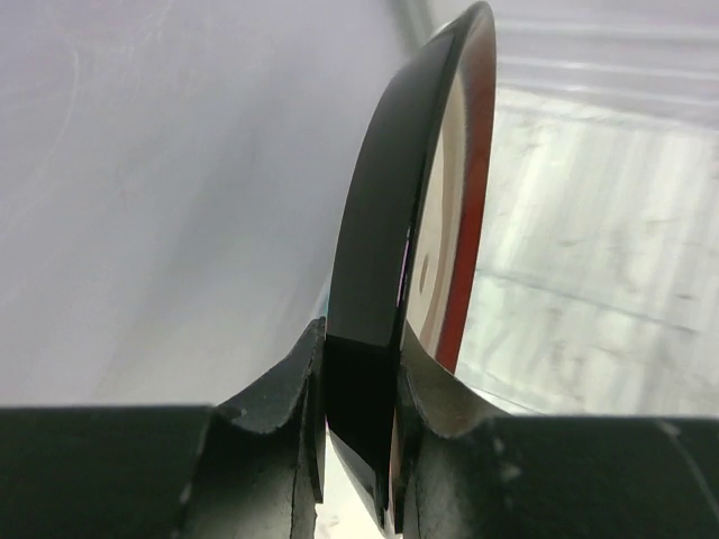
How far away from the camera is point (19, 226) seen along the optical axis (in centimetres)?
24.7

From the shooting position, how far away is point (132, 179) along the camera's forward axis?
0.966ft

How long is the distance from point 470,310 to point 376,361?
0.370 m

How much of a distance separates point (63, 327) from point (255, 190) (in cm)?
18.5

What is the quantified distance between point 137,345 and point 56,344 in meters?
0.063

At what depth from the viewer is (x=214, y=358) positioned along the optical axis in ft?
1.418

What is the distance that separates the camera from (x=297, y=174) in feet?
1.438

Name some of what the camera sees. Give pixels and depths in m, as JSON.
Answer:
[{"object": "upright plate", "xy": [388, 191], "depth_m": 0.108}]

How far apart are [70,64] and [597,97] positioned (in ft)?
1.508

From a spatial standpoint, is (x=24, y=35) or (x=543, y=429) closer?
(x=543, y=429)

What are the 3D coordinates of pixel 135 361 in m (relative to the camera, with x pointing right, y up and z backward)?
(-0.186, -0.073, -0.351)

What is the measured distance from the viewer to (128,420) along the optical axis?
34 millimetres

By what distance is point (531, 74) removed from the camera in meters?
0.467

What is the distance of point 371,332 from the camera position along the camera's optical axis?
10.6 centimetres

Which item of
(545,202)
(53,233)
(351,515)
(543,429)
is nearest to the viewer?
(543,429)

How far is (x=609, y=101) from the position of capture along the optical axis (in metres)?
0.451

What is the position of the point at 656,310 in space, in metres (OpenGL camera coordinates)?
(0.269, -0.037, -0.403)

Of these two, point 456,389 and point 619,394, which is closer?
point 456,389
